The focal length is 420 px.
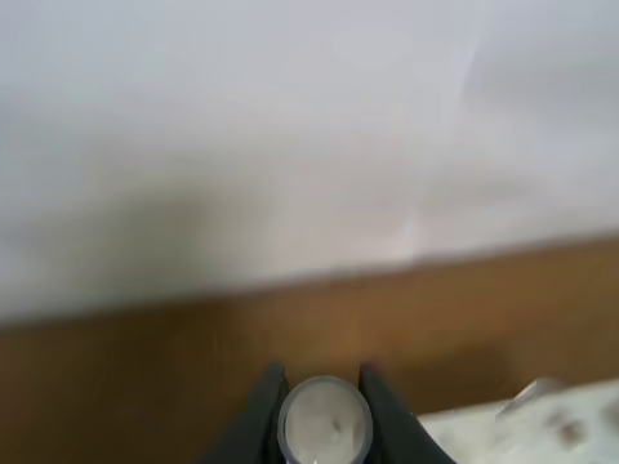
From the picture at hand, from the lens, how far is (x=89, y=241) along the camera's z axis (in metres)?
0.260

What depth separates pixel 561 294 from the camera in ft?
1.144

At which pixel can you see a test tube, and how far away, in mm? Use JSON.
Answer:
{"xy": [324, 419], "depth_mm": 68}

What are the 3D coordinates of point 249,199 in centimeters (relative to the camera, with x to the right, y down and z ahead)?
(-3.7, -2.0, 26.0)

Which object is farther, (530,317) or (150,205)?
(530,317)

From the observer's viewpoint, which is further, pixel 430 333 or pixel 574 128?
pixel 430 333

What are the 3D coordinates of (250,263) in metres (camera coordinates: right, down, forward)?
(-0.043, 0.023, 0.310)

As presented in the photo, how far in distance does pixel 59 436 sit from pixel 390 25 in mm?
306

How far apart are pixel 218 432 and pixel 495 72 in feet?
0.895

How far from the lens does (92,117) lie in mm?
198

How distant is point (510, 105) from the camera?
0.244 m

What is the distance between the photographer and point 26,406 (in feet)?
0.901

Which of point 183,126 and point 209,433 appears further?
point 209,433

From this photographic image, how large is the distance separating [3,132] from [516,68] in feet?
0.855

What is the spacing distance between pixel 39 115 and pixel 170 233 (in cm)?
10.1

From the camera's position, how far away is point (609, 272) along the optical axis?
0.365 metres

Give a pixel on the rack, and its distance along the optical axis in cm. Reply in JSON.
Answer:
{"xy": [575, 413], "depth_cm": 19.8}

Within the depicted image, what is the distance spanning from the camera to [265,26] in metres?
0.181

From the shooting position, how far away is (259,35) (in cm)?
18.4
